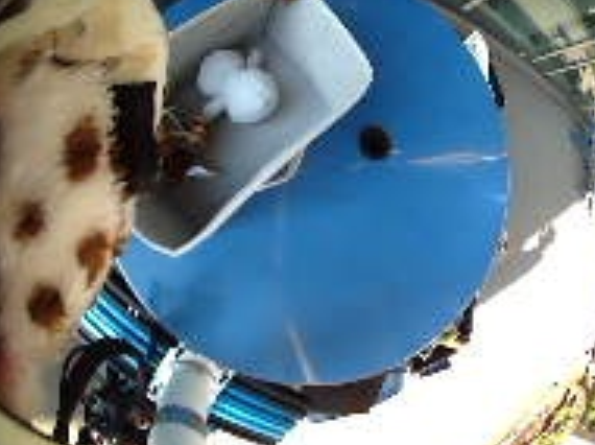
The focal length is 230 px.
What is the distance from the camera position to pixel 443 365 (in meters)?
1.379

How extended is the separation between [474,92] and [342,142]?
469 mm

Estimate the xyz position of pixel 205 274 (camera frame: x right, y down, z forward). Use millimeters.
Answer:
(-163, 88, 405)

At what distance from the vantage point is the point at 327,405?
2.489 ft

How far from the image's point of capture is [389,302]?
19.06 inches

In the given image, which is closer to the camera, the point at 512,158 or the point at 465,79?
the point at 465,79

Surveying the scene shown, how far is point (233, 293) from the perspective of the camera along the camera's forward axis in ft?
1.366

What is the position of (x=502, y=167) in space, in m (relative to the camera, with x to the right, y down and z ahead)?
(0.623, -0.180, 0.538)

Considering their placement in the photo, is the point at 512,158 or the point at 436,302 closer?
the point at 436,302

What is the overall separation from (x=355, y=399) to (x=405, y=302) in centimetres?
59.9

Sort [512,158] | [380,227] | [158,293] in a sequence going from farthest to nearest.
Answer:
[512,158] > [380,227] > [158,293]

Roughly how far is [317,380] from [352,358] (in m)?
0.091

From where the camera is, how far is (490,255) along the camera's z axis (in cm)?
55.3

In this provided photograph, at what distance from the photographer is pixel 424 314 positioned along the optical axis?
0.509 m

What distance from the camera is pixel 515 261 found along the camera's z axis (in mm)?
1644

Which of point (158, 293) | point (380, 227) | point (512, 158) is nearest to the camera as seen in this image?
point (158, 293)

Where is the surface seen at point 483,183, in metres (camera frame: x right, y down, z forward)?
(0.520, -0.117, 0.525)

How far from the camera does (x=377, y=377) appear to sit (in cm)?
79.8

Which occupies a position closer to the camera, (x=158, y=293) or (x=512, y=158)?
(x=158, y=293)

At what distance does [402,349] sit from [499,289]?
197.1 cm

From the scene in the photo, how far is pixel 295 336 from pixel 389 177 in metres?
0.381

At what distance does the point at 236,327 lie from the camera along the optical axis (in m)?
0.419

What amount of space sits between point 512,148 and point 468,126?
192.1 cm
